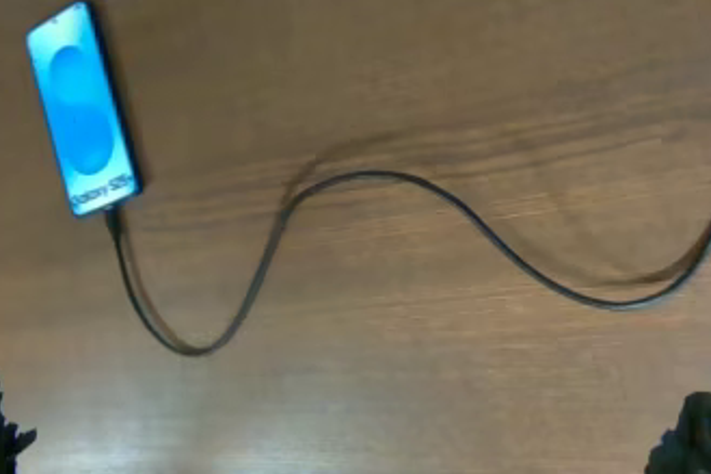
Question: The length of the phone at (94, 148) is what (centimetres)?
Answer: 15.8

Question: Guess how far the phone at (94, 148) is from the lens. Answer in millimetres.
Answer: 542

